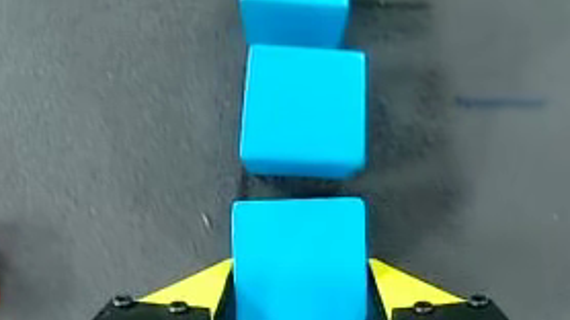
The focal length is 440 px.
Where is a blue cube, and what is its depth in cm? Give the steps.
Position in the image: (296, 247)
Opposite edges: (235, 266), (366, 262)
Apparent span = sqrt((366 - 235)**2 + (266 - 262)**2) = 131 px
Physical span ~ 2.9 cm
Depth = focal length * physical span / apparent span = 440 * 2.9 / 131 = 9.7 cm
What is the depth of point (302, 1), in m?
0.113
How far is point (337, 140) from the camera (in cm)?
10.4
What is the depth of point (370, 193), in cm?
12.9
